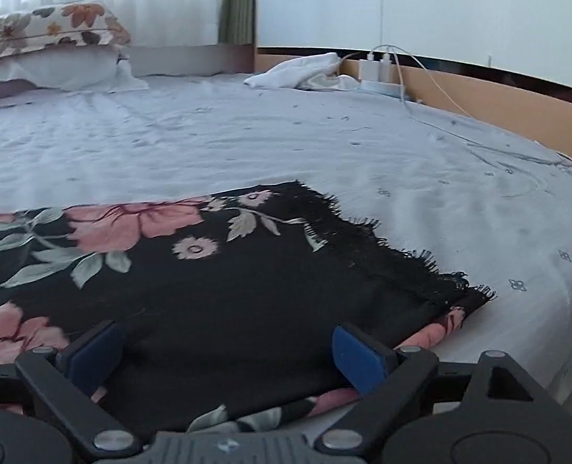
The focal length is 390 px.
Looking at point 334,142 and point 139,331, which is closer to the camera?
point 139,331

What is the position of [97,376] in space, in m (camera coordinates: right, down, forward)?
(-0.056, 0.045, 0.104)

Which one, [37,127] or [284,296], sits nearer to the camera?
[284,296]

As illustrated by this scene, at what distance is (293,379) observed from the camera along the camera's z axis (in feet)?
0.450

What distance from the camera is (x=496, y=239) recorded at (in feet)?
0.820

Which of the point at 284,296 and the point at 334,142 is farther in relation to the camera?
the point at 334,142

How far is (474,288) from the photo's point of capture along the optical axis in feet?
0.612

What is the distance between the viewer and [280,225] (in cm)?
24.6

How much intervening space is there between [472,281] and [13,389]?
0.696 ft

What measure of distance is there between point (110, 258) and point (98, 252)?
0.011m

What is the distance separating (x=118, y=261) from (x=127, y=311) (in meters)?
0.048

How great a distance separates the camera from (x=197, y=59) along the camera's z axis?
1659 millimetres

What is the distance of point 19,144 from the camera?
0.469 m

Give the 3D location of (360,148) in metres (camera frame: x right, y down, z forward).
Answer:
(0.090, -0.098, 0.454)

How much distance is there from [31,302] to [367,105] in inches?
29.88

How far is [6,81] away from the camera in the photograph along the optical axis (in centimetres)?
91.0

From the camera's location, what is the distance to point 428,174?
37.2 centimetres

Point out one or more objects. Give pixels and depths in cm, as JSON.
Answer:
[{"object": "white cloth", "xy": [303, 73], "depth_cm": 105.5}, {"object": "wooden headboard", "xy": [523, 115], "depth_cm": 70.8}, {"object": "pants", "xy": [235, 298], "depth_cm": 18.1}]
